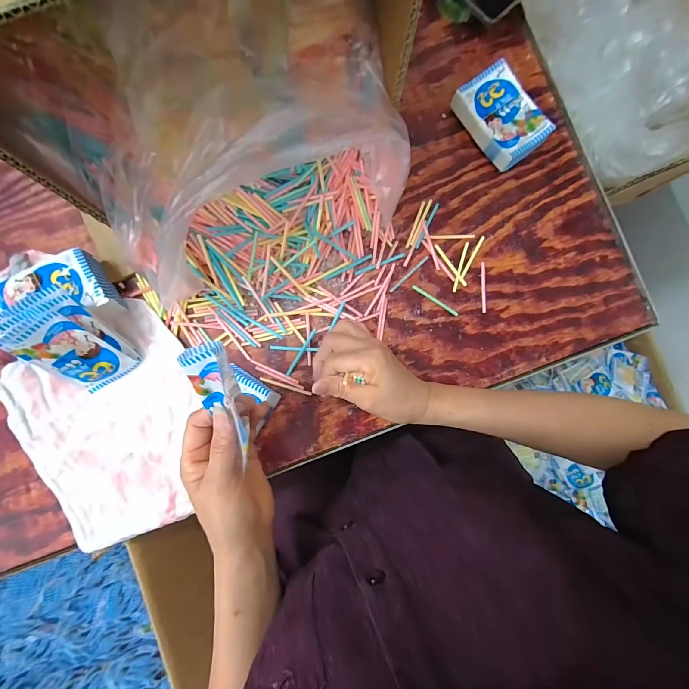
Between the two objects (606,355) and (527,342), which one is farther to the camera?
(606,355)

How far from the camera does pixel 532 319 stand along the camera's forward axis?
0.402m

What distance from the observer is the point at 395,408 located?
1.069 ft

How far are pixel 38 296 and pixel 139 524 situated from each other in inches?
10.00

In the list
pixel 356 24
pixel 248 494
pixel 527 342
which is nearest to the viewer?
pixel 248 494

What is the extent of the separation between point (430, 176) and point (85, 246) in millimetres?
422

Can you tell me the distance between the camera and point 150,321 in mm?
386

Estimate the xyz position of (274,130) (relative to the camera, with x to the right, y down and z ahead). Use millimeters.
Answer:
(-53, -163, 255)

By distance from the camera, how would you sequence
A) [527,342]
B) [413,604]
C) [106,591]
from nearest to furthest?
[413,604] → [527,342] → [106,591]

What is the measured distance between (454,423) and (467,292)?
16.2 cm

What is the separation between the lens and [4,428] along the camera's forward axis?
372mm

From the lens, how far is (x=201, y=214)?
358 millimetres

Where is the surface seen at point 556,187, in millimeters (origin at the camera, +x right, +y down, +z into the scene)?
(261, -194, 414)

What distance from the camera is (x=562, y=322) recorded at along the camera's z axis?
0.401m

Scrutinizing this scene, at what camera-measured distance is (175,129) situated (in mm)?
288

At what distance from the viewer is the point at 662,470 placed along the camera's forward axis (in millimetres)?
256

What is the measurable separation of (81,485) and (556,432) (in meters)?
0.496

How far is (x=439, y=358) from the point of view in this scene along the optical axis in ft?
1.299

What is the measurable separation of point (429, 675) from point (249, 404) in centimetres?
21.5

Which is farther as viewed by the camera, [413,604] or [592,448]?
[592,448]

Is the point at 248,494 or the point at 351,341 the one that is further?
the point at 351,341

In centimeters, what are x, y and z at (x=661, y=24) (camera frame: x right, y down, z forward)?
(39.2, -39.6, 41.6)

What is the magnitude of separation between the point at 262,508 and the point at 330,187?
1.092 ft
